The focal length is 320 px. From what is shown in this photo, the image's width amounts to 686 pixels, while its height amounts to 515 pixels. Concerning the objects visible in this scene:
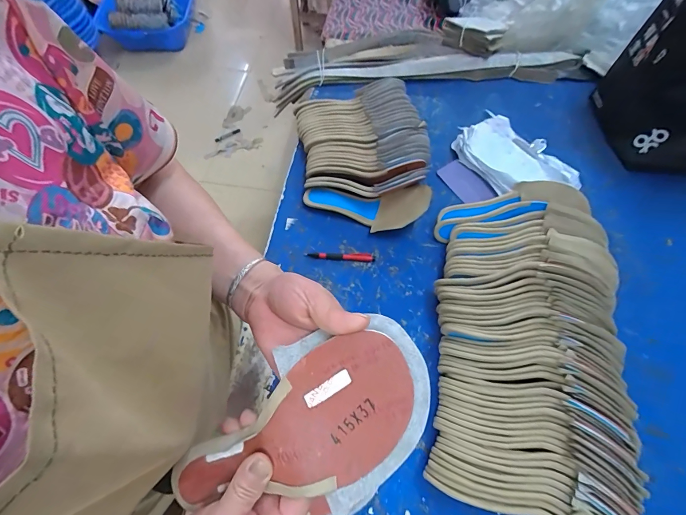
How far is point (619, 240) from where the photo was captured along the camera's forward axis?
61.4 cm

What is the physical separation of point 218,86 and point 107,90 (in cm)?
184.1

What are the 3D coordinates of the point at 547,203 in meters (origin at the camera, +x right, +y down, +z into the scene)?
(0.344, -0.091, 0.546)

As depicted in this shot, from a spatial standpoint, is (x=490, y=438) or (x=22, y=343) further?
(x=490, y=438)

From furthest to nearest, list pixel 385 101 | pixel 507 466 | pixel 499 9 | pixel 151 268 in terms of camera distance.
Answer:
pixel 499 9, pixel 385 101, pixel 507 466, pixel 151 268

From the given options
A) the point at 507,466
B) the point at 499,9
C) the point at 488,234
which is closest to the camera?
the point at 507,466

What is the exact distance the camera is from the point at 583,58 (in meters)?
0.781

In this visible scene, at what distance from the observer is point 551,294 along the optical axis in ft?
1.522

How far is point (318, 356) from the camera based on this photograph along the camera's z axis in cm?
23.8

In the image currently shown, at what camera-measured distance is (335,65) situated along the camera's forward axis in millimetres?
793

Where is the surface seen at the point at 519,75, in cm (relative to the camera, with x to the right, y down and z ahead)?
(43.2, -44.6, 79.4)

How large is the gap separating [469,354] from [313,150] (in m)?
0.469

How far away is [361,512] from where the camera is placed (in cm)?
43.5

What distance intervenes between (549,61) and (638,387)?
718mm

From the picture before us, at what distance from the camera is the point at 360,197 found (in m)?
0.635

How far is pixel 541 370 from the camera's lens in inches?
17.18

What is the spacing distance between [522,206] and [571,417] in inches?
13.07

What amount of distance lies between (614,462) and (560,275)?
0.229m

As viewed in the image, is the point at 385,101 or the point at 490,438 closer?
the point at 490,438

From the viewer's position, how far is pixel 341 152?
24.88 inches

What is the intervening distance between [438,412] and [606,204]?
20.96 inches

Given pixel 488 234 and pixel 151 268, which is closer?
pixel 151 268

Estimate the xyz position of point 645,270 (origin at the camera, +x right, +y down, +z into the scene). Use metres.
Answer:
(0.563, 0.024, 0.603)
